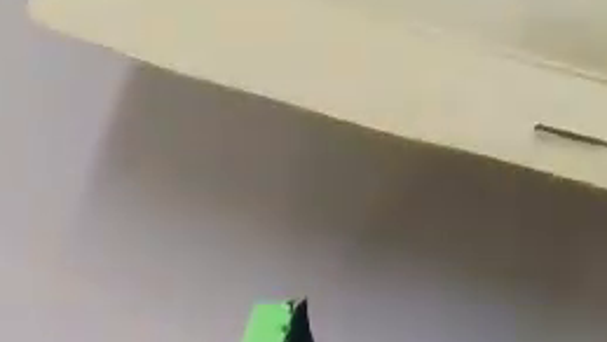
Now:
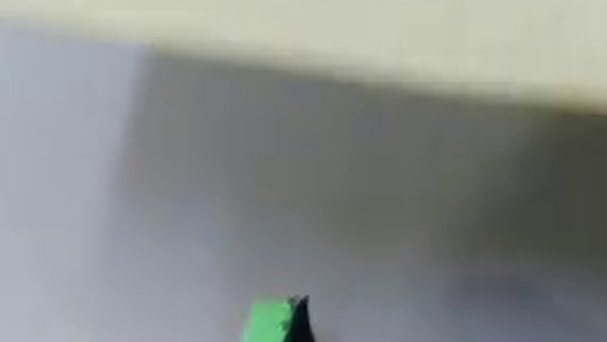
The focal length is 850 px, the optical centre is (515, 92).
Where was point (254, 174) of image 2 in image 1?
[219, 170]
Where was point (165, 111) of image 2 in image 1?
[153, 111]
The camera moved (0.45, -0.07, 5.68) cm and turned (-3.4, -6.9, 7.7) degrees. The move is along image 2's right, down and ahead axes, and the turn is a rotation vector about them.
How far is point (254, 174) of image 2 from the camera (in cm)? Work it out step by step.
Match in image 1: (219, 170)
Lens distortion: too large to triangulate
Estimated depth: about 17.3 cm
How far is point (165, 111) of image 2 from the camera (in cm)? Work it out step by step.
Match in image 1: (153, 111)
Lens distortion: too large to triangulate
Estimated depth: about 17.8 cm
